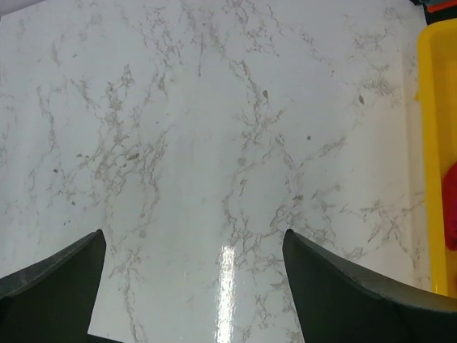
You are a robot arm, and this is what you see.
Considering only the image's vertical axis, the way the red cloth at x=450, y=186 lies from the yellow tray at x=438, y=38 is down.
To line up with the red cloth at x=450, y=186, the gripper should sidestep right.
From the yellow tray at x=438, y=38, the jaws are off to the left as seen in the photo.
